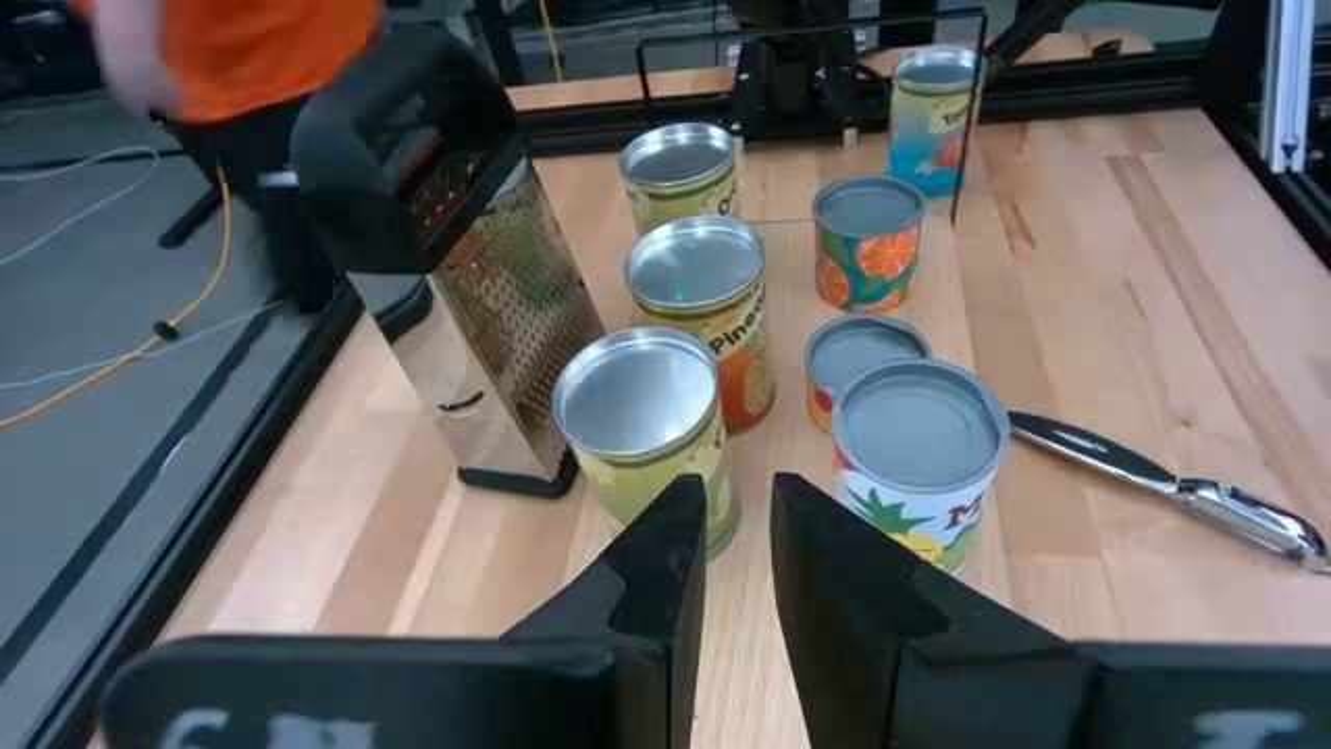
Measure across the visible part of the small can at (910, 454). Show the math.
True span ≈ 5.8 cm
Edge pixels: (834, 429), (990, 482)
Apparent span = sqrt((990 - 834)^2 + (482 - 429)^2) = 165 px
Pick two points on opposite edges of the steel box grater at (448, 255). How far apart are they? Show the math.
True span ≈ 25.1 cm
Edge pixels: (365, 54), (548, 496)
Apparent span = sqrt((548 - 365)^2 + (496 - 54)^2) = 478 px
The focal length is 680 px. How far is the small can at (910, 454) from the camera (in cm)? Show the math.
Depth = focal length * true span / apparent span = 680 * 5.8 / 165 = 23.9 cm
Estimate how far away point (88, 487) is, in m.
1.711
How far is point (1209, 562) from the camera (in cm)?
32.8
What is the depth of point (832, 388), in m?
0.344
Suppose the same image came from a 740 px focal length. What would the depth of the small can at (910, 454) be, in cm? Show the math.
Depth = focal length * true span / apparent span = 740 * 5.8 / 165 = 26.0 cm
